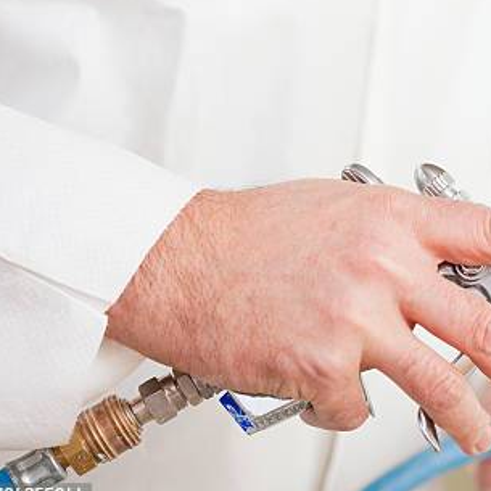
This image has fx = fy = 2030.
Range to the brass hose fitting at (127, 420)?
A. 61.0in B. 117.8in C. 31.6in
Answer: C.
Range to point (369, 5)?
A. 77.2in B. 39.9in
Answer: B.
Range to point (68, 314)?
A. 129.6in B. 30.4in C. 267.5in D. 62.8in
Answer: B.
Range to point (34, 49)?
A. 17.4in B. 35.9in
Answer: B.
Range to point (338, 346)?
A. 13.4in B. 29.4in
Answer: B.
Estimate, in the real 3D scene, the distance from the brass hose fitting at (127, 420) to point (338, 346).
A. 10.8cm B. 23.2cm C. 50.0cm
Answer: A.
